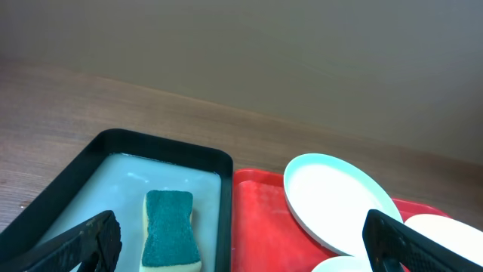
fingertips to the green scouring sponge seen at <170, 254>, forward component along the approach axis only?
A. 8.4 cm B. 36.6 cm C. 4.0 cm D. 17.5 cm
A
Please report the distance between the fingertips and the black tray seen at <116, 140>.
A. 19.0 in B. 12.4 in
B
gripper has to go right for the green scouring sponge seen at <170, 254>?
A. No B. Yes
A
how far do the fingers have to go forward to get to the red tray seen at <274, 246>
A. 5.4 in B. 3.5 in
A
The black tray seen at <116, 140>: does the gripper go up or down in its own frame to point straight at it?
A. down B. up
A
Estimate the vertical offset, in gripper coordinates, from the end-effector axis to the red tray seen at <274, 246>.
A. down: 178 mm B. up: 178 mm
A
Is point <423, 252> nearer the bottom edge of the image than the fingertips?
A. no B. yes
B
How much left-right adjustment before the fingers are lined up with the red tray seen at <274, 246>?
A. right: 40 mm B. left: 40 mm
A
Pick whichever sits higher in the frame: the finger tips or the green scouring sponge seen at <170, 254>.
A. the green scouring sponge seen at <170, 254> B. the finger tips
B
